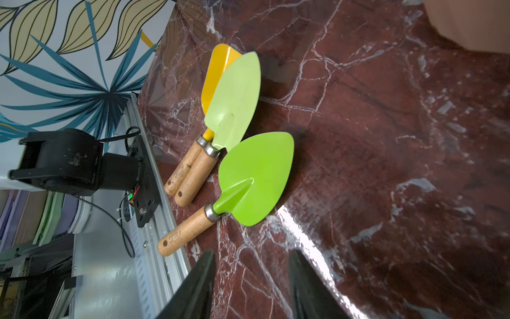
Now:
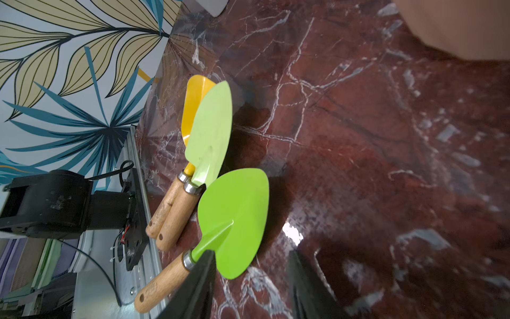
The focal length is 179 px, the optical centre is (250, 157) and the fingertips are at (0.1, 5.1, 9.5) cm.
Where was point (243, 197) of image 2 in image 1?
[267, 157]
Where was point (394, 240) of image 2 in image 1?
[394, 188]
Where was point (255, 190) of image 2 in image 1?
[280, 151]
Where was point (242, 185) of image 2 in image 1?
[268, 147]
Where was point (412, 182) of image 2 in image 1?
[414, 144]
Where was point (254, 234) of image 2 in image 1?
[274, 189]
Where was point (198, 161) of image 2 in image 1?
[218, 127]
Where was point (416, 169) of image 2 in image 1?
[418, 135]
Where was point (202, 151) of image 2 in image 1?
[222, 118]
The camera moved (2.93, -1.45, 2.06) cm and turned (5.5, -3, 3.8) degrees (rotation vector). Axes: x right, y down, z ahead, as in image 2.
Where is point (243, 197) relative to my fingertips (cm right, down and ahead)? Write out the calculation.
Same point in image 1: (267, 157)
Lens distortion: small
Corrected for the turn = (267, 157) rotated by (-5.5, 3, -3.8) degrees = (277, 173)
Shift in x = 277 − 243 = 34 px
Pixels from centre = 277 − 250 = 27 px
Depth = (focal length × move right − pixels from centre × move ahead) ÷ shift = (179 × 2.93 − 27 × 2.06) ÷ 34 = (524.47 − 55.62) ÷ 34 = 468.85 ÷ 34 = 13.8 cm
Right of the camera ≈ -0.6 cm
Down from the camera ≈ 2.9 cm
Offset = (right, down, depth) − fingertips = (-0.6, 2.9, 13.8) − (0.1, 5.1, 9.5) = (-0.7, -2.2, 4.3) cm
Between the fingers? no
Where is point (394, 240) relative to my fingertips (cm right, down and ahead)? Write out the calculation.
Same point in image 1: (394, 188)
Lens distortion: small
Corrected for the turn = (394, 188) rotated by (-5.5, 3, -3.8) degrees = (416, 197)
Shift in y = 197 − 240 = -43 px
Pixels from centre = 197 − 157 = 40 px
Depth = (focal length × move down − pixels from centre × move ahead) ÷ shift = (179 × (-1.45) − 40 × 2.06) ÷ (-43) = (-259.55 − 82.4) ÷ (-43) = -341.95 ÷ (-43) = 8.0 cm
Right of the camera ≈ 6.4 cm
Down from the camera ≈ 3.5 cm
Offset = (right, down, depth) − fingertips = (6.4, 3.5, 8.0) − (0.1, 5.1, 9.5) = (6.3, -1.6, -1.5) cm
Between the fingers? no
